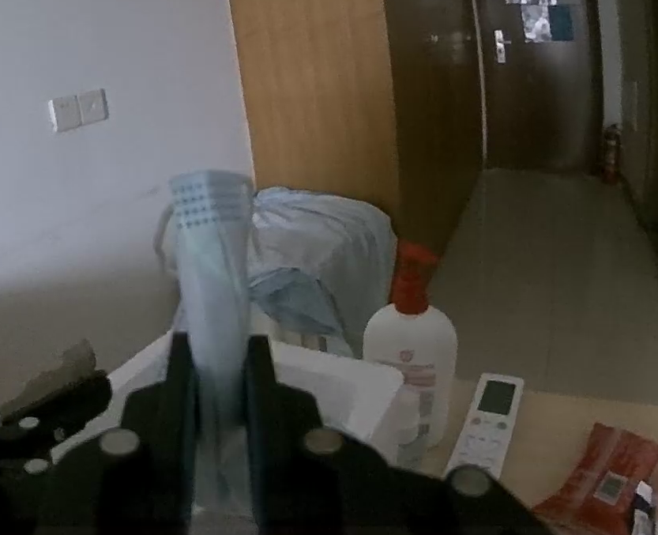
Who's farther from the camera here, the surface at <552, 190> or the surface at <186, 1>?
the surface at <552, 190>
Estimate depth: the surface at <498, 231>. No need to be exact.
approx. 271 centimetres
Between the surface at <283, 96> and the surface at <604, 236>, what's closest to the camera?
the surface at <283, 96>
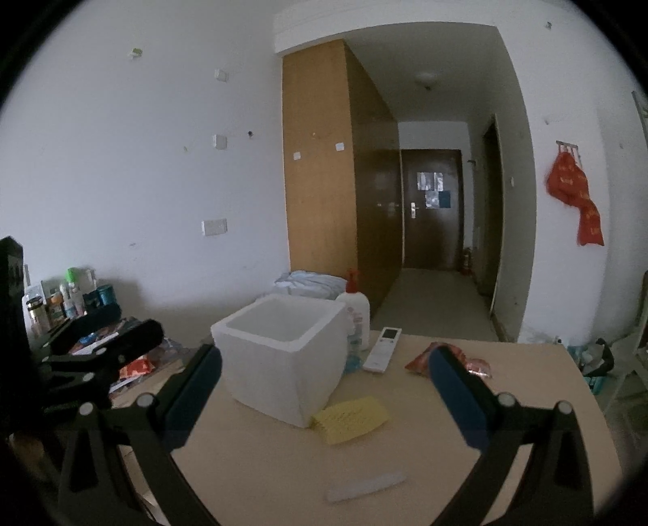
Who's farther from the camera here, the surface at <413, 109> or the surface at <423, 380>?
the surface at <413, 109>
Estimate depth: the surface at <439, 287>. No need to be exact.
approx. 312 centimetres
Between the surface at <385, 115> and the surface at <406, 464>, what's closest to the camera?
the surface at <406, 464>
